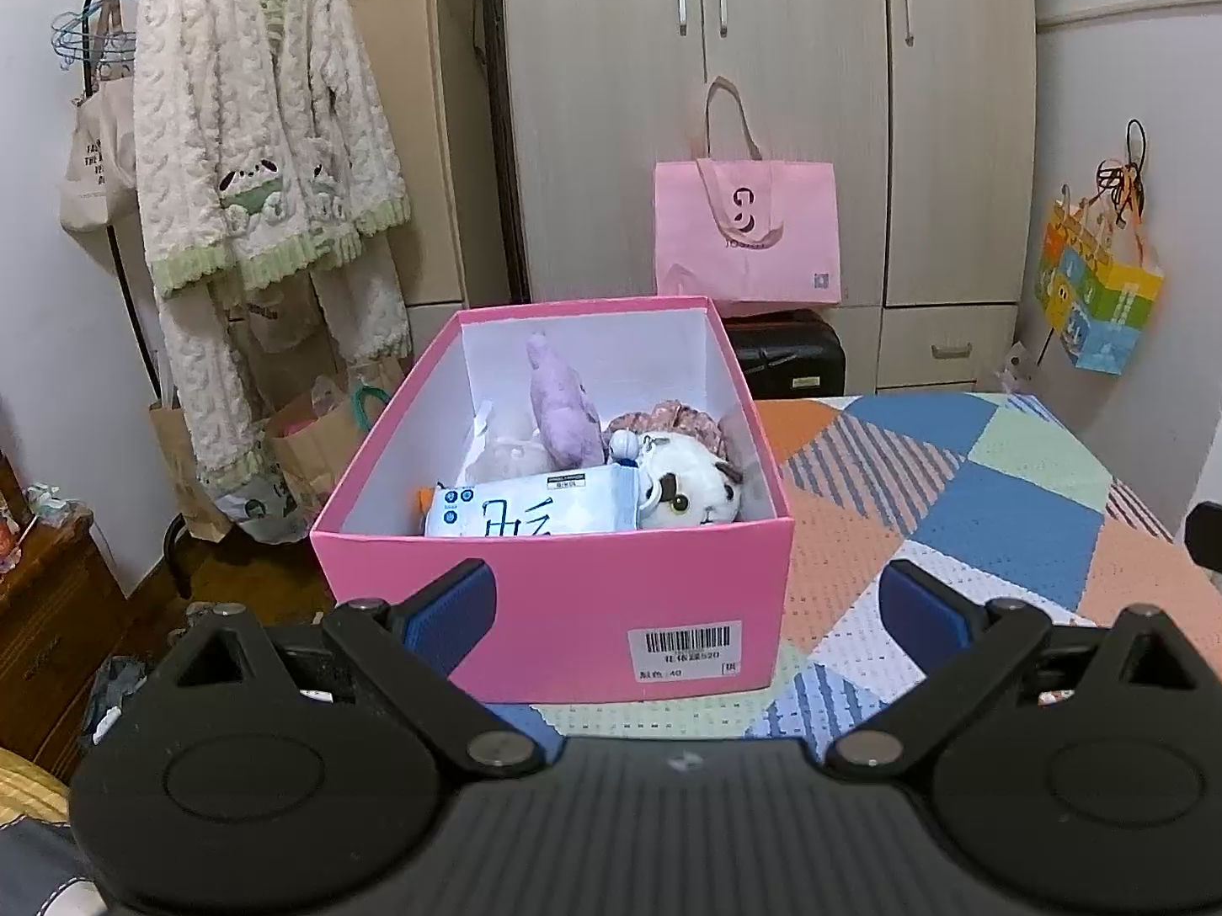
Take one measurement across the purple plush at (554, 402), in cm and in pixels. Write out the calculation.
Actual size ≈ 3.5 cm
Opposite edges: (533, 409), (586, 394)
Apparent size = √((586 - 533)² + (409 - 394)²) = 55 px
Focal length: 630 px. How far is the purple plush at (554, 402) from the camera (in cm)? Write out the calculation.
Depth = focal length × actual size / apparent size = 630 × 3.5 / 55 = 40.1 cm
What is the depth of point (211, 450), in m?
0.80
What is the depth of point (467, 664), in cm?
26.9
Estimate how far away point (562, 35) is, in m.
0.95
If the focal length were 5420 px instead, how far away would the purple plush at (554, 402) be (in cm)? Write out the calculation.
Depth = focal length × actual size / apparent size = 5420 × 3.5 / 55 = 344.9 cm
